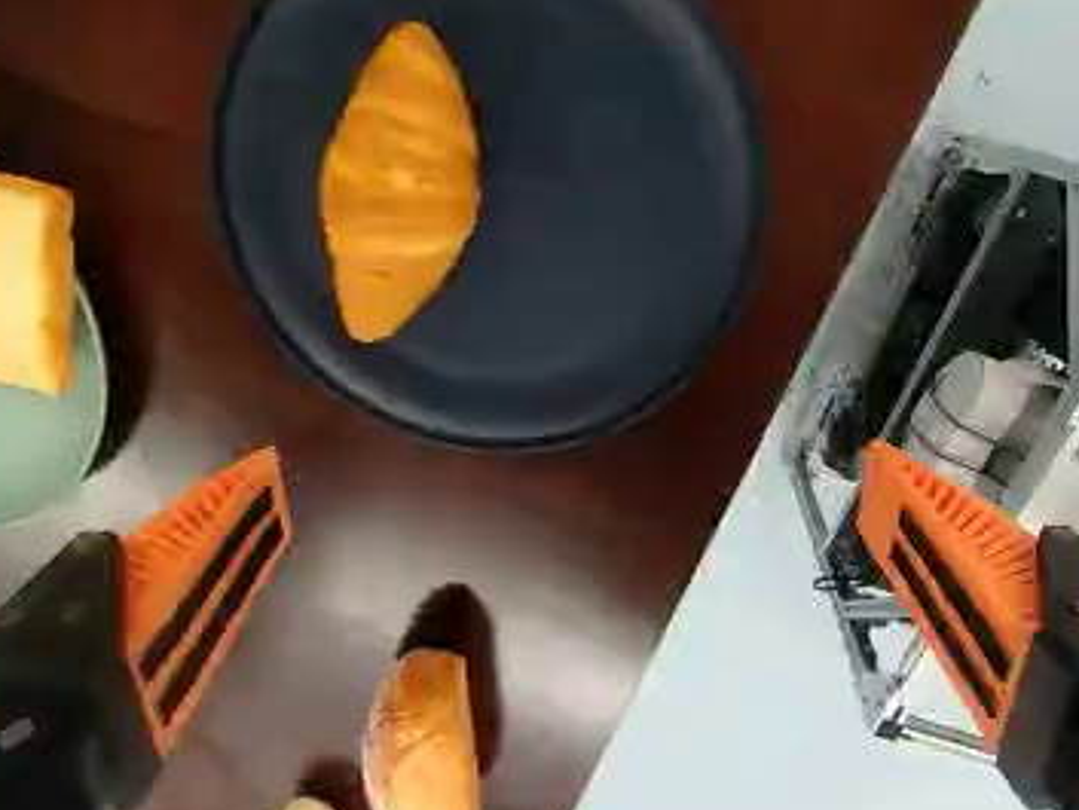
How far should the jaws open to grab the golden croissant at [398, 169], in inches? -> Around 2.6 in.
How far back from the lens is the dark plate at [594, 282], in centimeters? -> Around 34.9 cm.
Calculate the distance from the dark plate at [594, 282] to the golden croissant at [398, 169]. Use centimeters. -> Around 10.5 cm.
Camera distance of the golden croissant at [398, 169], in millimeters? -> Around 299 mm.
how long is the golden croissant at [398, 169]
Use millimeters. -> Around 121 mm.
